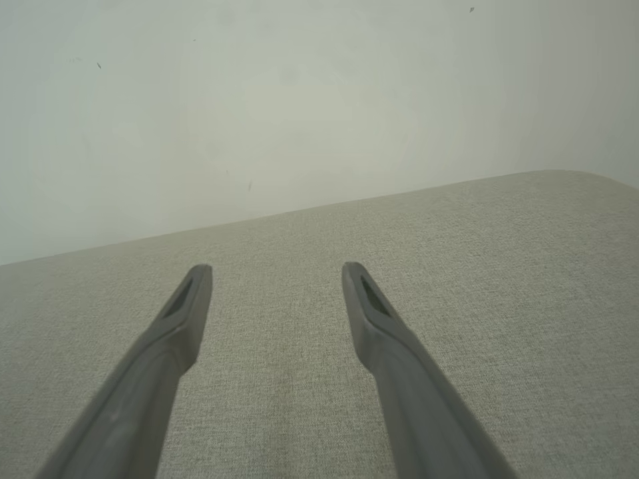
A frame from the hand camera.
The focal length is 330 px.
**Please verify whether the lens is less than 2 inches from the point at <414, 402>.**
nope

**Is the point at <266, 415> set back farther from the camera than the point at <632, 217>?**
nope

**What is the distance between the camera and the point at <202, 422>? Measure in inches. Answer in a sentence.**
It's 7.3 inches away.

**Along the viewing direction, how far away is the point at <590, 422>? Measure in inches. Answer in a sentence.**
The camera is 6.4 inches from the point at <590, 422>.

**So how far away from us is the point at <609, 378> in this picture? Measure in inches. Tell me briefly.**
Around 7.1 inches.

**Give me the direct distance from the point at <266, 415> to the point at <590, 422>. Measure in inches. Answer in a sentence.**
I get 6.7 inches.

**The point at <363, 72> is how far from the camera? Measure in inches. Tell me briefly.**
Around 21.3 inches.

